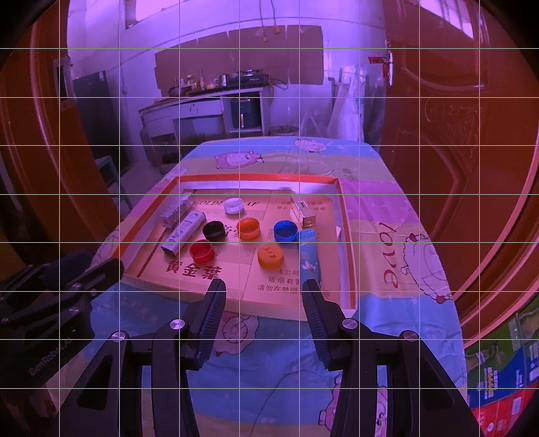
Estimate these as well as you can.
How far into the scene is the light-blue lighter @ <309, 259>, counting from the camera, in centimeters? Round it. 23 centimeters
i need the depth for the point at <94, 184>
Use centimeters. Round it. 26 centimeters
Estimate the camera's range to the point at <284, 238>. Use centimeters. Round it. 25 centimeters
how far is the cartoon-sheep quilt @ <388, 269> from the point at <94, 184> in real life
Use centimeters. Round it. 47 centimeters
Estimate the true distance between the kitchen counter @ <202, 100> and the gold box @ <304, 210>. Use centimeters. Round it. 164 centimeters
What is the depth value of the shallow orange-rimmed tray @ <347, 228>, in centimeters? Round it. 23 centimeters
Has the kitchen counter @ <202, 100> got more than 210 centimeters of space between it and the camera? No
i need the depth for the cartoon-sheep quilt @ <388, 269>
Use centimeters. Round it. 22 centimeters
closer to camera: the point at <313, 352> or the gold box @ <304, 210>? The point at <313, 352>
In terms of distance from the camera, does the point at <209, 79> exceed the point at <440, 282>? Yes
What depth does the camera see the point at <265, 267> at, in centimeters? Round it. 23 centimeters
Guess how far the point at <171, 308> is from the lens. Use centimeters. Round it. 20 centimeters
